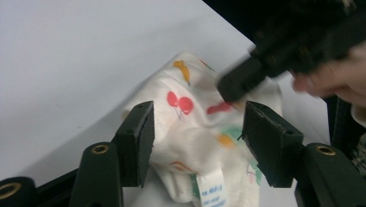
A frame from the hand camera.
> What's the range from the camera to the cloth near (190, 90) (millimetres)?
178
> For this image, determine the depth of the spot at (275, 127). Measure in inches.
3.0
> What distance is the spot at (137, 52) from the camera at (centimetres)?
20.9
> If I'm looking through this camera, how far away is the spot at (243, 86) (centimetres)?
15.5
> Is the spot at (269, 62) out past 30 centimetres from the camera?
nope
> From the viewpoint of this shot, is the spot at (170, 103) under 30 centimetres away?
yep
